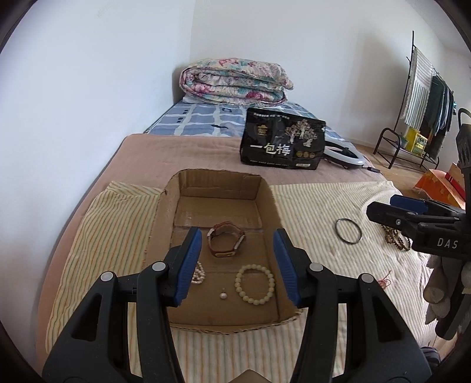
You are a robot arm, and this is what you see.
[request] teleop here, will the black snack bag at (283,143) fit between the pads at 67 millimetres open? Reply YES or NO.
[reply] NO
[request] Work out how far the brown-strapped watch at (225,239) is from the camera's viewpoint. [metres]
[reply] about 0.282 metres
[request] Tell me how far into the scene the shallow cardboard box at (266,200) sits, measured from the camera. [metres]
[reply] about 0.307 metres
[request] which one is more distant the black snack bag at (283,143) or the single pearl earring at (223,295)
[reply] the black snack bag
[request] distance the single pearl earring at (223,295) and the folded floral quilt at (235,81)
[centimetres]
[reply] about 115.1 centimetres
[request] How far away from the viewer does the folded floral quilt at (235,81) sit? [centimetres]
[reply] about 102.5 centimetres
